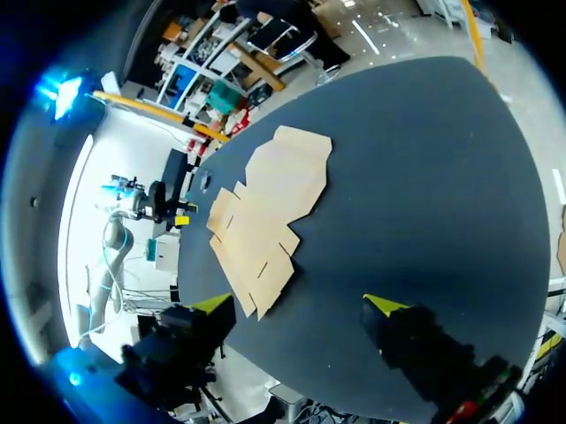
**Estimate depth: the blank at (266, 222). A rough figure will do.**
~39 cm

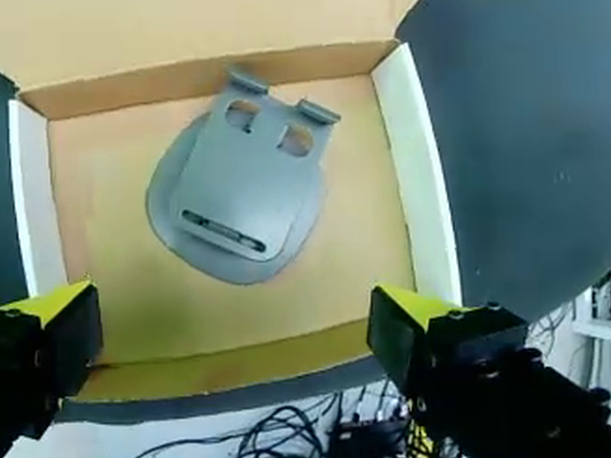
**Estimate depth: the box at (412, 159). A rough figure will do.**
~19 cm

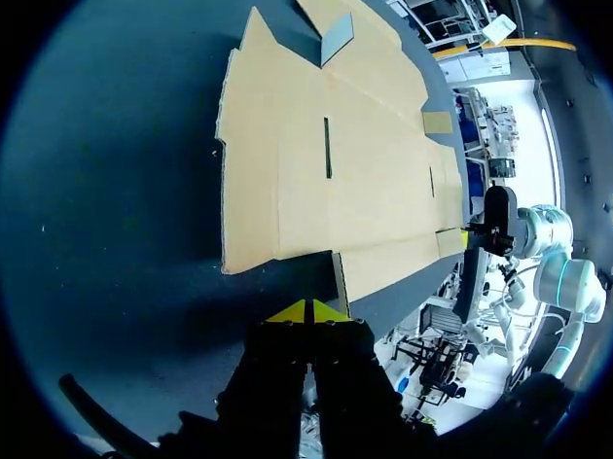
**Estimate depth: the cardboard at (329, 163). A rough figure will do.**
~13 cm

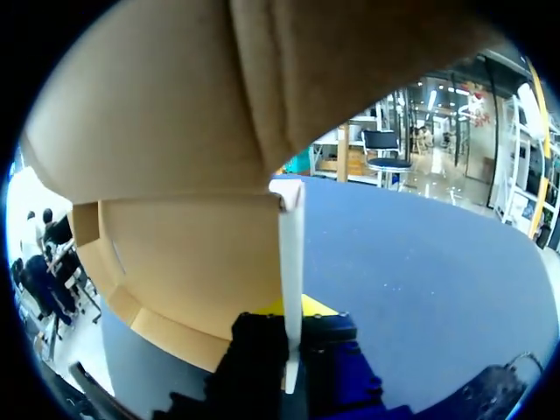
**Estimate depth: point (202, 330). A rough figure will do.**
~14 cm

